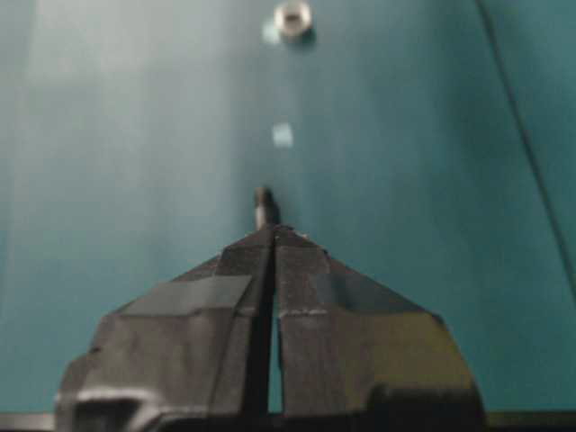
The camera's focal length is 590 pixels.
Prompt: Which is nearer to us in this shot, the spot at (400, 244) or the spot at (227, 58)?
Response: The spot at (400, 244)

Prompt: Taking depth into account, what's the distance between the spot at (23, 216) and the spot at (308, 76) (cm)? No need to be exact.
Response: 19 cm

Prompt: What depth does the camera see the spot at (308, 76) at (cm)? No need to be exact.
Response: 36 cm

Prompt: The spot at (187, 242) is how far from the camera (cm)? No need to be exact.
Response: 33 cm

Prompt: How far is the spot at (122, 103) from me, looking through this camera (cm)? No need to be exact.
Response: 37 cm

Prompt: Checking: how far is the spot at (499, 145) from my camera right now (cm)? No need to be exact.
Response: 33 cm

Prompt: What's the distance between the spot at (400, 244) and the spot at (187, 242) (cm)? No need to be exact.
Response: 12 cm

